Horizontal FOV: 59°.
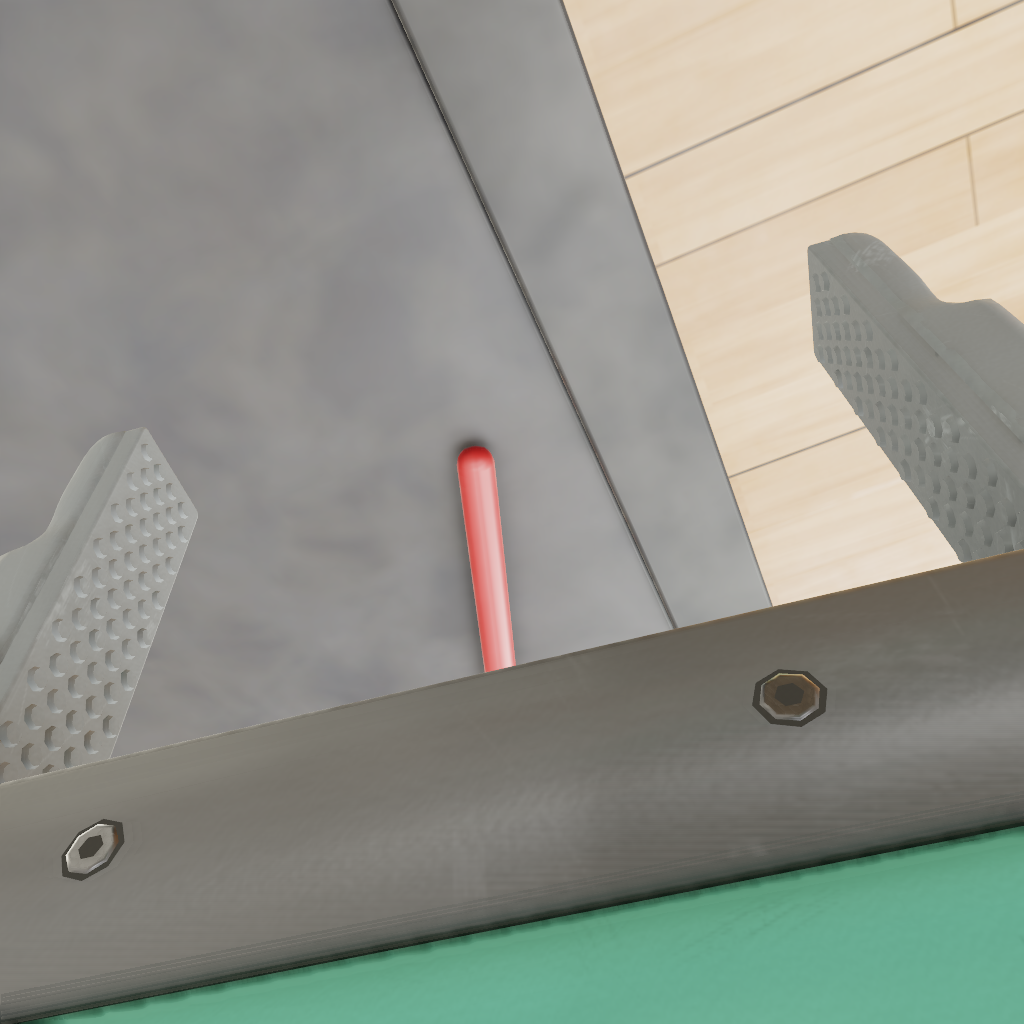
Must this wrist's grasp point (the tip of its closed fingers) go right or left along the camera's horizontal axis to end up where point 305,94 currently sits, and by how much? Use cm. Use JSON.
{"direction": "left", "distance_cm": 5.0}

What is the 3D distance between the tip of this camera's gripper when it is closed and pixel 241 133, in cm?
14.4

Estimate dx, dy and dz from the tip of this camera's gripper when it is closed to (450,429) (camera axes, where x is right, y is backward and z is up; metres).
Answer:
(-0.016, -0.156, 0.008)

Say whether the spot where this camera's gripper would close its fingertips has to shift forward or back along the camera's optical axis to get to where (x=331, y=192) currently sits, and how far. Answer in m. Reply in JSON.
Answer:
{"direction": "forward", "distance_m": 0.106}

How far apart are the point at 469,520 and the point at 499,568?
25 mm

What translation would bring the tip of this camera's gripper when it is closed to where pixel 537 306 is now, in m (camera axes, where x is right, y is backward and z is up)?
(0.013, -0.126, 0.043)

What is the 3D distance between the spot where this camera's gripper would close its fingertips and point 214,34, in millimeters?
149

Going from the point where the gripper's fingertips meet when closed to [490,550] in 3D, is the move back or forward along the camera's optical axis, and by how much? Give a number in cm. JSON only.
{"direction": "forward", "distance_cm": 17.4}

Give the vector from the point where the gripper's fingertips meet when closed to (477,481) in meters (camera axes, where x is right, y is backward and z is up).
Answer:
(-0.006, -0.155, -0.010)

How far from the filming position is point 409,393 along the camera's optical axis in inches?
11.73

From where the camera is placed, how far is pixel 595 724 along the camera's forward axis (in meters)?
0.062

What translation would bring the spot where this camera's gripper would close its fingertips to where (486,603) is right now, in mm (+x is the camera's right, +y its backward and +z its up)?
(-4, -190, -55)

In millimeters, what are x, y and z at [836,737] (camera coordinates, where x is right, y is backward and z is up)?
(20, -56, -14)

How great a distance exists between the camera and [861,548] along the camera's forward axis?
1561mm

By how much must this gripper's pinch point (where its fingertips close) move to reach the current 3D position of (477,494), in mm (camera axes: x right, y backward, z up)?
(-6, -158, -15)

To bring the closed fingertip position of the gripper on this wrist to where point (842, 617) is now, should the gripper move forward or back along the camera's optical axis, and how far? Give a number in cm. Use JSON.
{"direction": "back", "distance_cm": 8.8}

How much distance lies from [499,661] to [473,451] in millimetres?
98

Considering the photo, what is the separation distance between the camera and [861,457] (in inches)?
56.88

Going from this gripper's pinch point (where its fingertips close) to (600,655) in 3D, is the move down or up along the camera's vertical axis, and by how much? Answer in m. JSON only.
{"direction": "down", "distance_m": 0.031}
